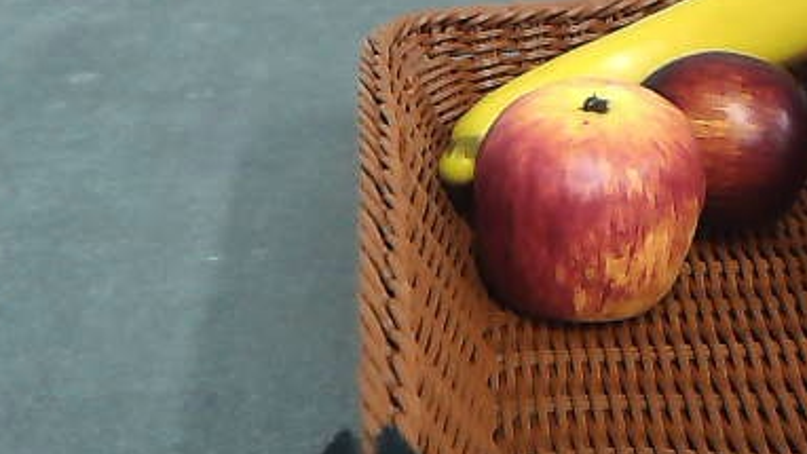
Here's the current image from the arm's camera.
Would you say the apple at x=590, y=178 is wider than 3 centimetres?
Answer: yes
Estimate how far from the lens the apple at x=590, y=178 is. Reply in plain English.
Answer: The distance from the camera to the apple at x=590, y=178 comes out to 27.3 centimetres.
